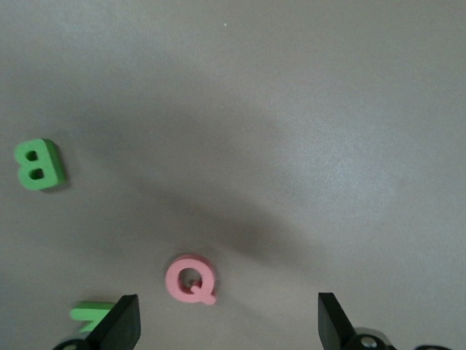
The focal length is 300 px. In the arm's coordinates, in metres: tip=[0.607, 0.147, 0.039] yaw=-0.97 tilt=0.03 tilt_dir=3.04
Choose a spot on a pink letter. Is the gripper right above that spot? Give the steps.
Pink letter: at (201, 291)
Spot straight below the gripper: (234, 266)
Offset right in the picture ≈ -0.022 m
Offset up in the picture ≈ -0.015 m
Picture right, in the arm's axes = (cos(yaw), sin(yaw)) = (cos(-0.97), sin(-0.97)) = (0.565, -0.825)
Picture up, in the arm's axes = (-sin(yaw), cos(yaw)) = (0.825, 0.565)
Move = offset right * picture right + offset up * picture up = -0.022 * (0.565, -0.825) + (-0.015) * (0.825, 0.565) = (-0.025, 0.010) m
Target = tip + move = (0.607, 0.147) + (-0.025, 0.010) = (0.582, 0.157) m
Length of the move = sqrt((-0.025)^2 + 0.010^2) = 0.027 m
Lined up (within 0.02 m)? 0.027 >= 0.02, so no
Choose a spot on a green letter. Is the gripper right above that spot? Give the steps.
Green letter: at (41, 171)
Spot straight below the gripper: (234, 266)
Offset right in the picture ≈ -0.128 m
Offset up in the picture ≈ 0.067 m
Picture right, in the arm's axes = (cos(yaw), sin(yaw)) = (cos(-0.97), sin(-0.97)) = (0.565, -0.825)
Picture up, in the arm's axes = (-sin(yaw), cos(yaw)) = (0.825, 0.565)
Move = offset right * picture right + offset up * picture up = -0.128 * (0.565, -0.825) + 0.067 * (0.825, 0.565) = (-0.017, 0.143) m
Target = tip + move = (0.607, 0.147) + (-0.017, 0.143) = (0.590, 0.290) m
Length of the move = sqrt((-0.017)^2 + 0.143^2) = 0.144 m
Lined up (within 0.02 m)? 0.144 >= 0.02, so no
